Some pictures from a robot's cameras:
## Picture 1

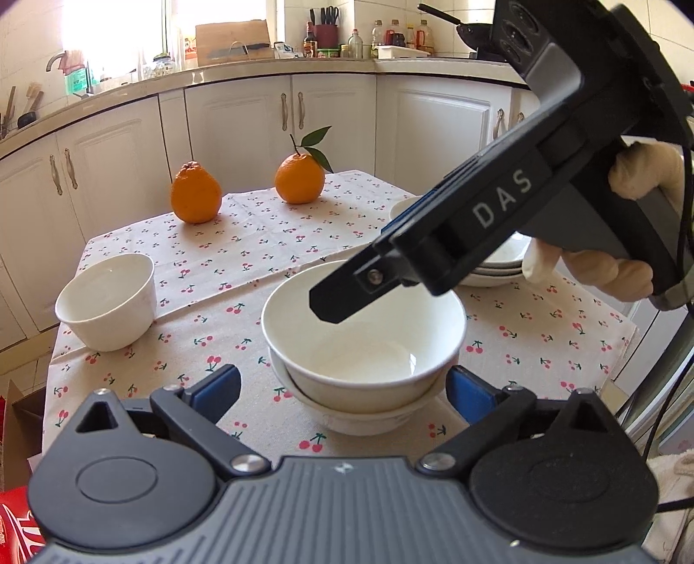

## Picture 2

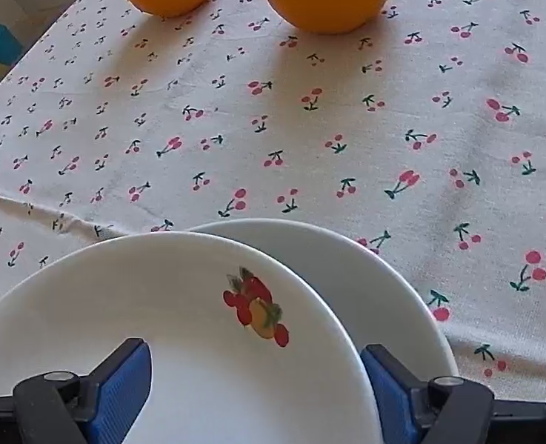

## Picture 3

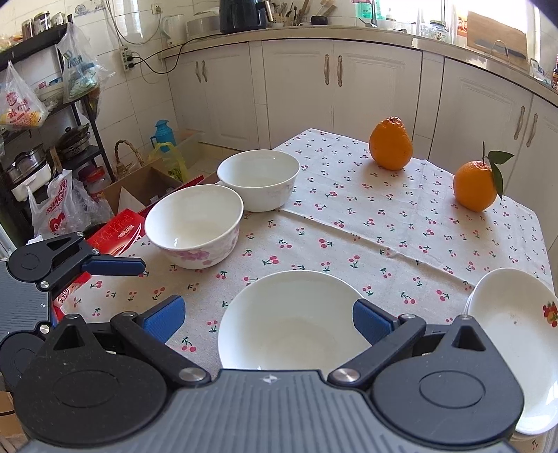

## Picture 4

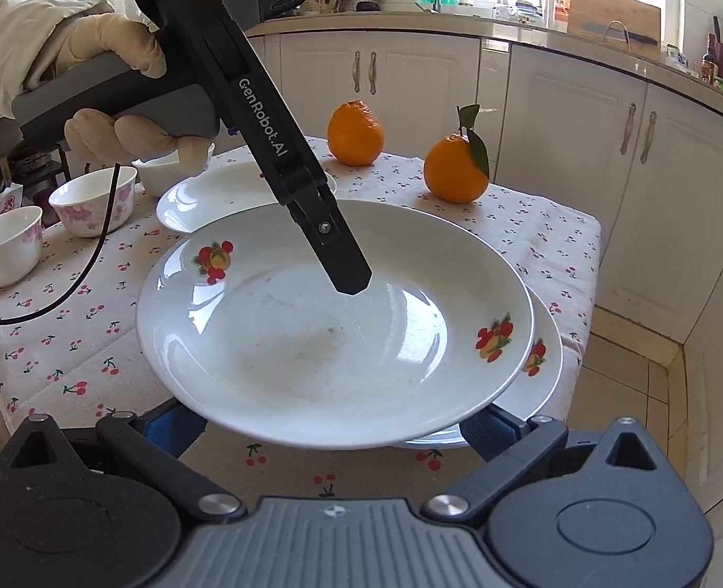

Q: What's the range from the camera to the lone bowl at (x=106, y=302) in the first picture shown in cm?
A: 26.8
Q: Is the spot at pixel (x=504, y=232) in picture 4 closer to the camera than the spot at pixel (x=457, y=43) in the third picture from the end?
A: no
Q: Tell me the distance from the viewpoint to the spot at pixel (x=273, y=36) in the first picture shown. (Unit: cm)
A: 123.5
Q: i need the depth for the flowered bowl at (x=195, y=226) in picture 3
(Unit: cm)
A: 31.7
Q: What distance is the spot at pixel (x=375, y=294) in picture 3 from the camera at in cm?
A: 24.8
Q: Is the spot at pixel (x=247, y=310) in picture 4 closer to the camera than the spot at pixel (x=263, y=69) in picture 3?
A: yes
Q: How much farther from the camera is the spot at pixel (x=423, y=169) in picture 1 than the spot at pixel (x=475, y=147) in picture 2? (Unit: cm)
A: 89.6
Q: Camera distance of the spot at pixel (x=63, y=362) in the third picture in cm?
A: 4.4
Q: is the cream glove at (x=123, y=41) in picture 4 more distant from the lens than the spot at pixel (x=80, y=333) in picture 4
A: no
